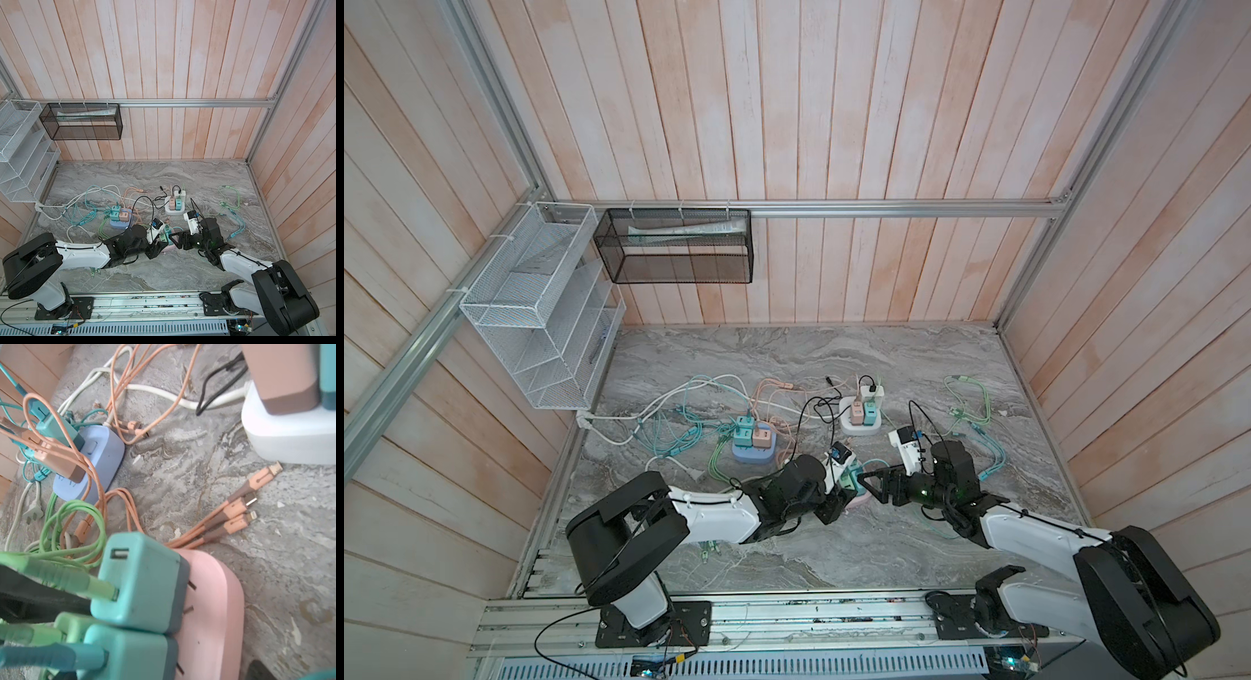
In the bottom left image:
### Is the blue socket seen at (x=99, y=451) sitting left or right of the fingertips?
The answer is left.

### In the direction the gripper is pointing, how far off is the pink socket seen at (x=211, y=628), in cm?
It's 2.4 centimeters.

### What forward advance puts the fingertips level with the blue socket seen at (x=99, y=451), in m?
It's 0.220 meters.

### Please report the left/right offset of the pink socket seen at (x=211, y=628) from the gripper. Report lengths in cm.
2.9 centimeters right, approximately.

